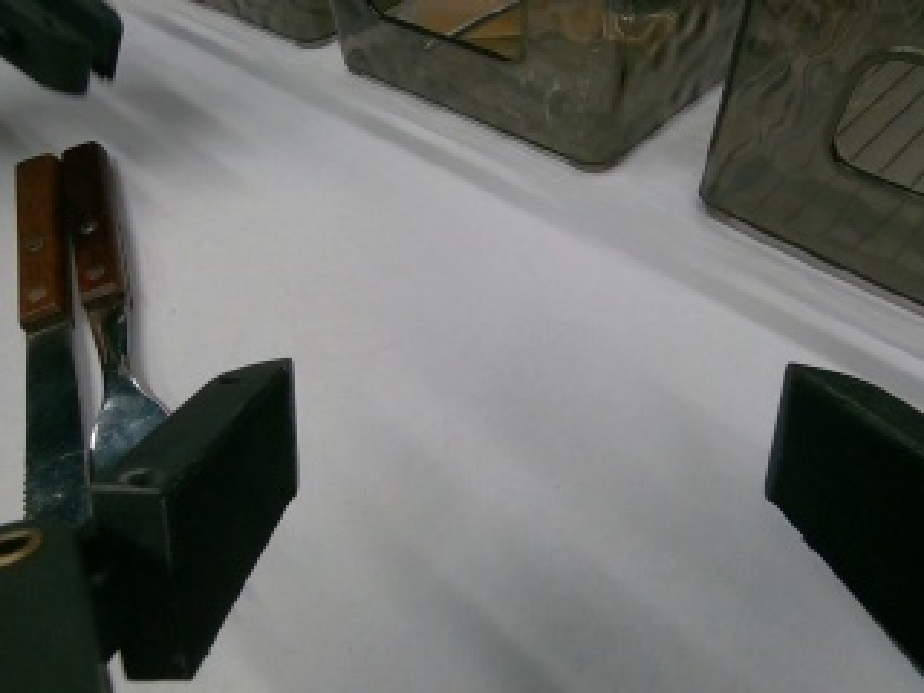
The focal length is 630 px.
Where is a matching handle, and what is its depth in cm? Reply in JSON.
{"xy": [38, 171], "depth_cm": 23.9}
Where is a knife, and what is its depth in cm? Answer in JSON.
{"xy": [56, 474], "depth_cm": 15.7}
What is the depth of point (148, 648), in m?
0.064
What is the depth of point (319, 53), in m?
0.309
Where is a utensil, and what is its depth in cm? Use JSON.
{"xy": [131, 411], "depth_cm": 17.0}
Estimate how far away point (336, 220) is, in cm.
22.0
